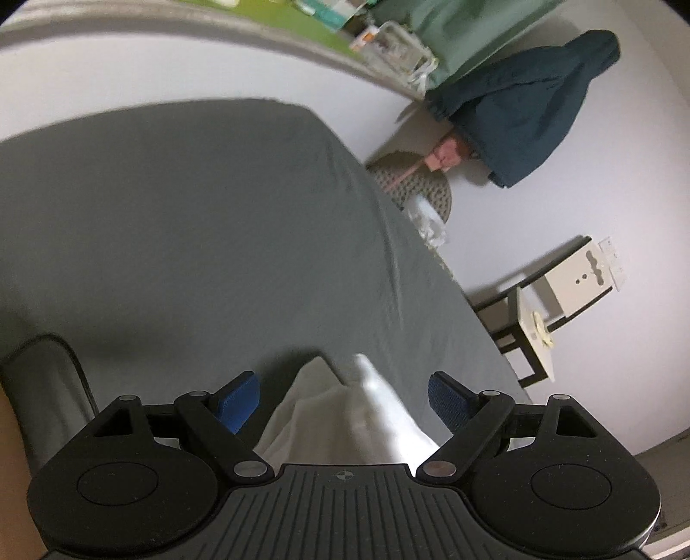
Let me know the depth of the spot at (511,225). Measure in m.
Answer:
1.496 m
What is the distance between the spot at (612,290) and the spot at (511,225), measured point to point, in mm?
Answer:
768 mm
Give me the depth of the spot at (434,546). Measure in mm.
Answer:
40 mm
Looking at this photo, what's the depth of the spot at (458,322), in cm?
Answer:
59.1 cm
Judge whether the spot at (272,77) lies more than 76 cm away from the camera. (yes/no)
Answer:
No
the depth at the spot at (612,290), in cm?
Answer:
136.3 cm
